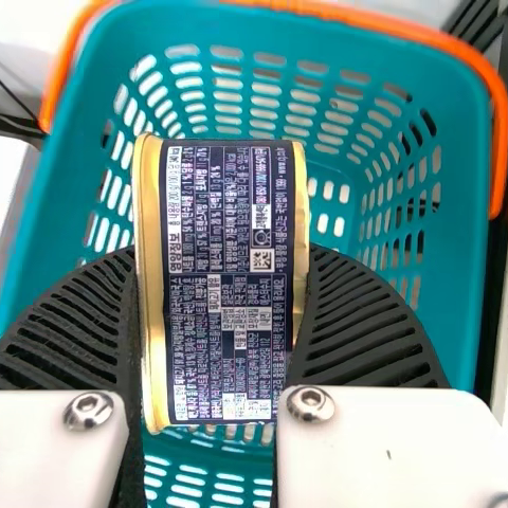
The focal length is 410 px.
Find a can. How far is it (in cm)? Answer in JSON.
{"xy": [221, 206], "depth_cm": 11.5}
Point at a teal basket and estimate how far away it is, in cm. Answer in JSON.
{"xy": [391, 116], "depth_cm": 34.2}
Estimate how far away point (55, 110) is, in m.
0.251
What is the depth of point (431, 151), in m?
0.298
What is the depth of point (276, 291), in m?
0.118
